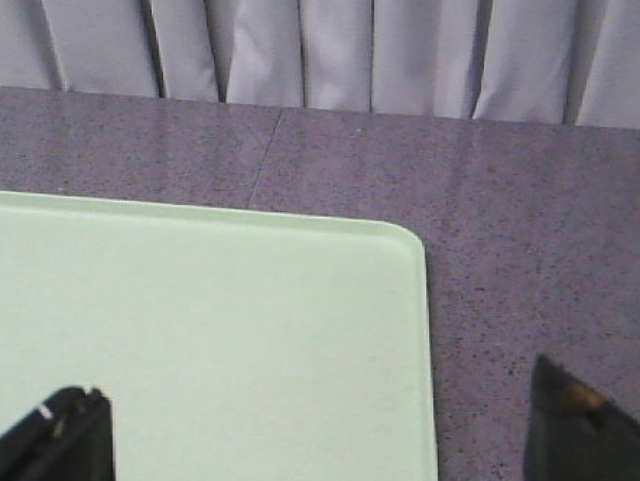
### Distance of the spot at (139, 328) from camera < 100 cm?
yes

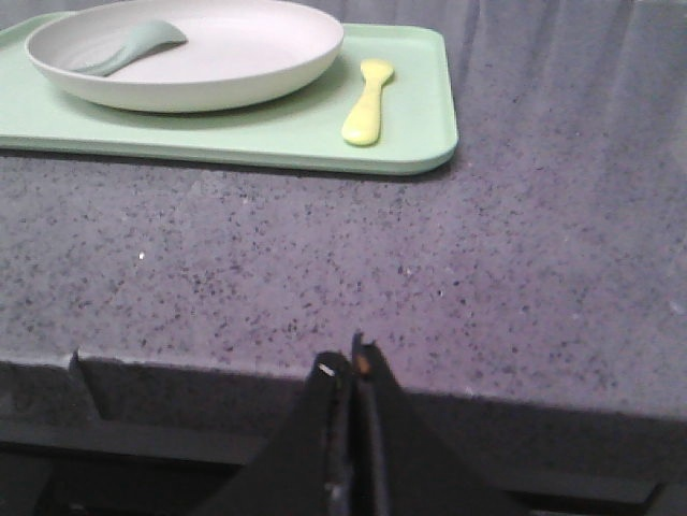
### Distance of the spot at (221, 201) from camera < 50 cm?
yes

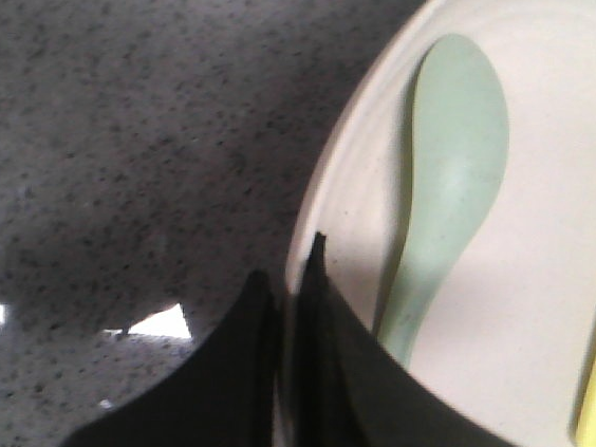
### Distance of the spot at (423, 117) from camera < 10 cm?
no

